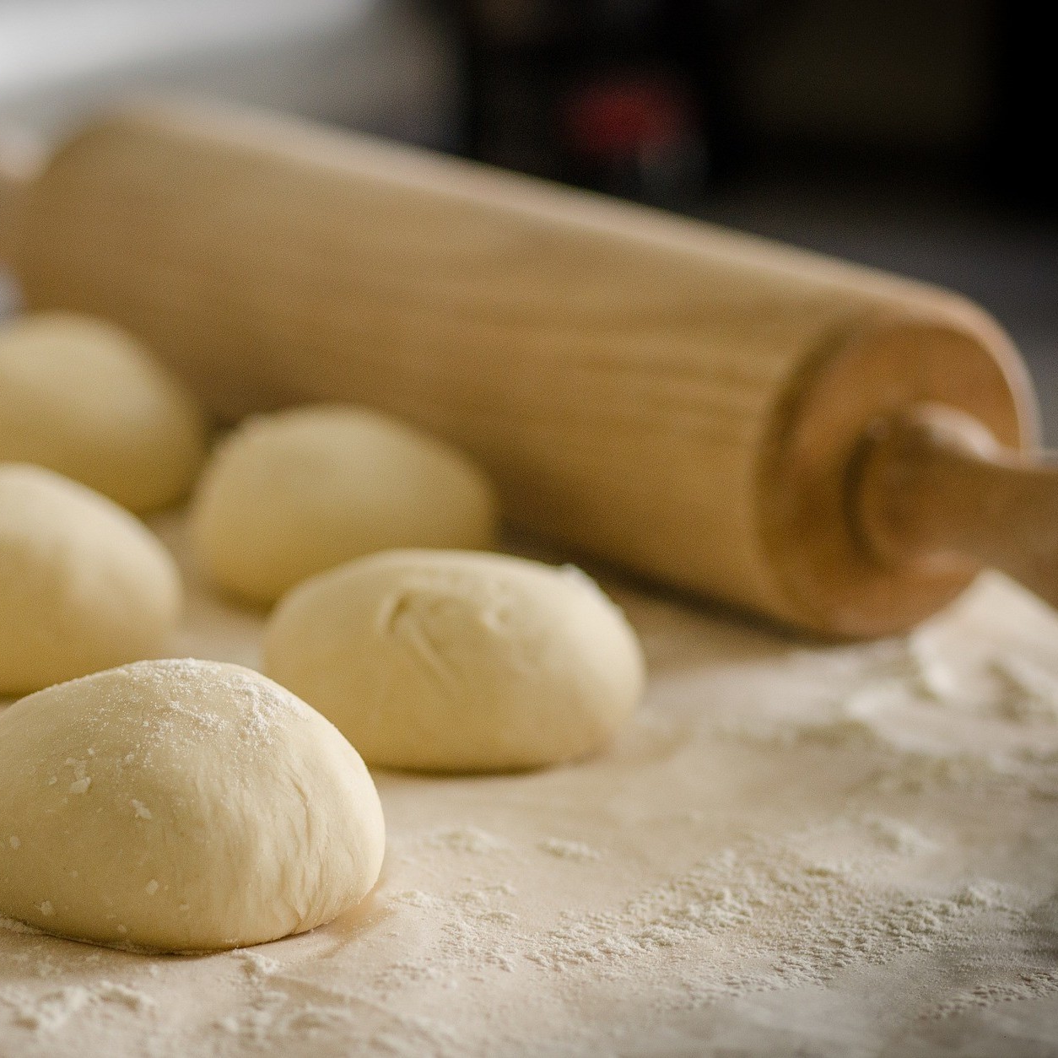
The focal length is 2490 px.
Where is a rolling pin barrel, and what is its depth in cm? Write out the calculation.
Position in the image: (531, 344)
Edge pixels: (2, 186), (1022, 564)
Size in pixels = √((1022 - 2)² + (564 - 186)²) = 1088 px
Actual size ≈ 23.2 cm
Distance from the camera = focal length × actual size / size in pixels = 2490 × 23.2 / 1088 = 53.1 cm
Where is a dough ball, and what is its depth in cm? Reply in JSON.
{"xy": [166, 812], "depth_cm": 37.1}
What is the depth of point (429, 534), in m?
0.507
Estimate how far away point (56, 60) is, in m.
0.848
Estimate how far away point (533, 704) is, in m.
0.432
